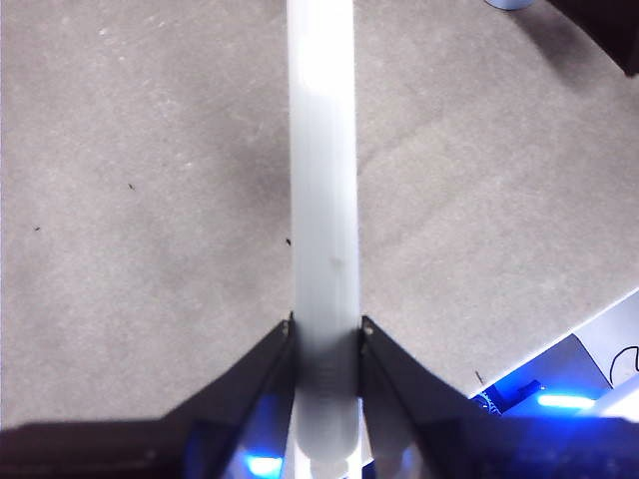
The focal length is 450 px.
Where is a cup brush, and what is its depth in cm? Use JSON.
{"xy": [322, 199], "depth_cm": 11.4}
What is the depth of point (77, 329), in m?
0.313
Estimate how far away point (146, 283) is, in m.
0.320
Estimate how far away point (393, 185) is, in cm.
33.3
